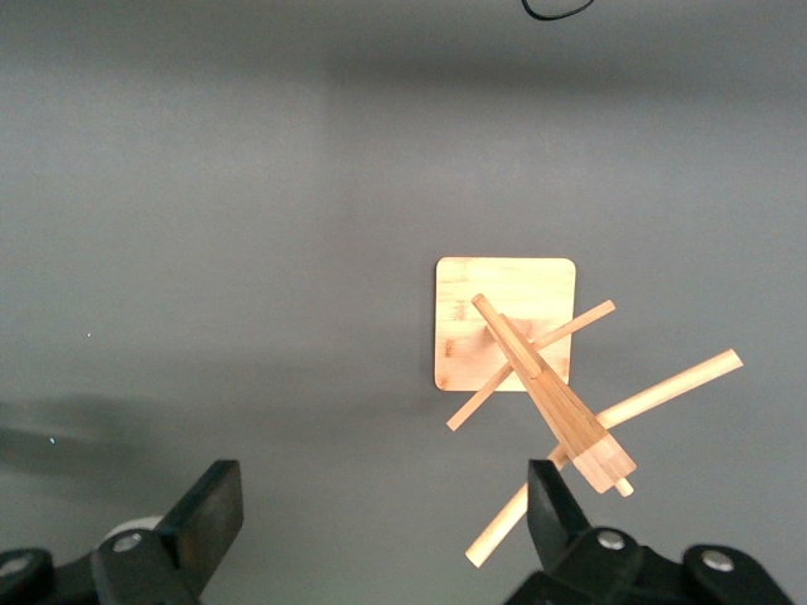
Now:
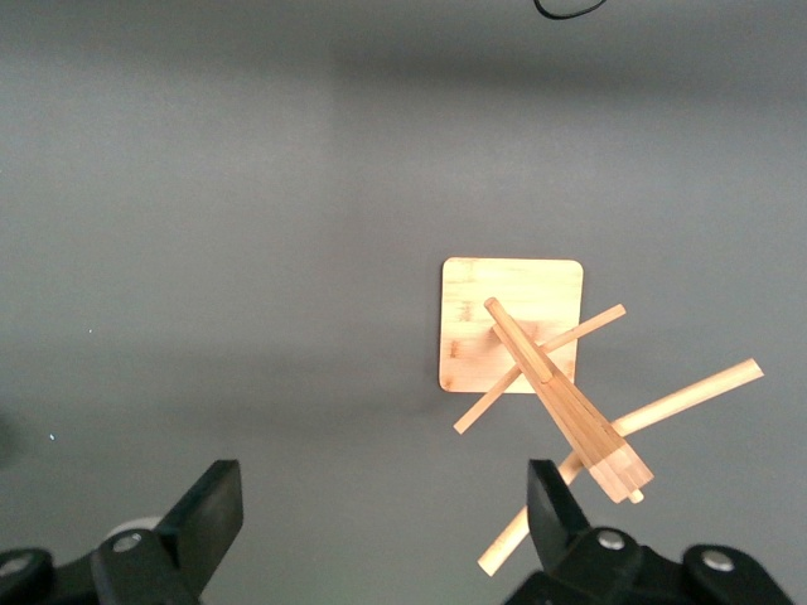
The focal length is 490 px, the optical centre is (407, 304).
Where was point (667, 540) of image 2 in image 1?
[666, 539]
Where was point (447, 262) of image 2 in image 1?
[440, 262]
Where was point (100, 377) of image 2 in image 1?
[99, 380]
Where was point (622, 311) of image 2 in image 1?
[611, 307]
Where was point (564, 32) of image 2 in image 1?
[552, 33]
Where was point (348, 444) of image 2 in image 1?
[345, 443]
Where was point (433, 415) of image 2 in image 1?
[428, 414]
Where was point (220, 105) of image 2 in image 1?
[214, 109]
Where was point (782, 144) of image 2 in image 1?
[770, 141]
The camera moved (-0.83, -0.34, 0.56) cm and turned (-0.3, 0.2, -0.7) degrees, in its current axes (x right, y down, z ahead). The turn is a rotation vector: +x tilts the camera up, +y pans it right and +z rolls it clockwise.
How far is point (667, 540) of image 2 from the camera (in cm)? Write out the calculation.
Same point in image 1: (666, 539)
Lens distortion: small
With the camera's turn undone = (666, 539) rotated by (0.3, -0.2, 0.7) degrees = (660, 539)
Parallax in x = 660 − 667 = -7 px, too small to triangulate
Depth ≈ 62.8 cm
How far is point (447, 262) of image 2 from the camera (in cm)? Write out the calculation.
Same point in image 1: (440, 262)
Lens distortion: small
With the camera's turn undone = (440, 262) rotated by (0.3, -0.2, 0.7) degrees = (439, 260)
Parallax in x = 439 − 447 = -8 px, too small to triangulate
Depth ≈ 56.1 cm
